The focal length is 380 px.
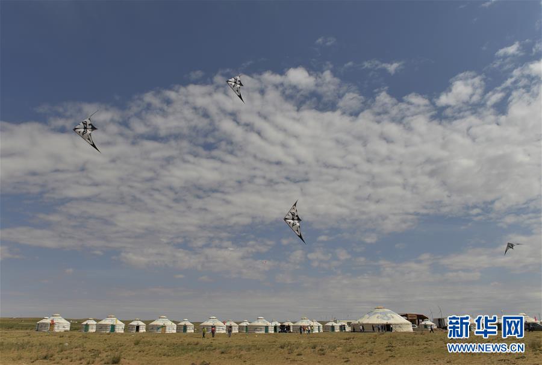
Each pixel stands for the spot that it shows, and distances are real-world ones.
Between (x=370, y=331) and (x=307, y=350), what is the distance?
48.5 m

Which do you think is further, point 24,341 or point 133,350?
point 24,341

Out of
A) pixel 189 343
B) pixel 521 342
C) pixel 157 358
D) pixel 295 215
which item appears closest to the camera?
pixel 295 215

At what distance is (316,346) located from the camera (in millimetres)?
38531

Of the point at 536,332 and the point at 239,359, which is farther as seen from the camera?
the point at 536,332

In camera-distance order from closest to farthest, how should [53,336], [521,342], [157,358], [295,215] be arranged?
[295,215] → [157,358] → [521,342] → [53,336]

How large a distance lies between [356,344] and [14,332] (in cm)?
5968

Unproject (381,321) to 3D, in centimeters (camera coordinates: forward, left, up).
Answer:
(7769, -2250, -2826)

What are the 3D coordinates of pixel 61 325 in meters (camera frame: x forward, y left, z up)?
(77.00, 42.36, -28.87)

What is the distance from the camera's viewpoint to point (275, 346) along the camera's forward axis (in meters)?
39.1

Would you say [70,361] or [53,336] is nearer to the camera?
[70,361]

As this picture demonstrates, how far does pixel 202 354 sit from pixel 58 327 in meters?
57.3

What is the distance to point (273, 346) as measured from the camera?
3988cm

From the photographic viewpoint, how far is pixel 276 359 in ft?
100

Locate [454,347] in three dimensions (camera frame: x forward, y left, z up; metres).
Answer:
(33.12, -15.92, -14.30)

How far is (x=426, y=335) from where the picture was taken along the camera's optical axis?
55875 mm

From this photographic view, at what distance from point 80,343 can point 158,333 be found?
35.3 m

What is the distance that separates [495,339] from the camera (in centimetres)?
4203

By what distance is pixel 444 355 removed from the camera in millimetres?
29312

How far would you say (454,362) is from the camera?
26125 millimetres

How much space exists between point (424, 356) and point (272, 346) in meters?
15.6

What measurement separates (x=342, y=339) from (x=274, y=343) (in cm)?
1074

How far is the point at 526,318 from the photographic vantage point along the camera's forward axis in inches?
2995
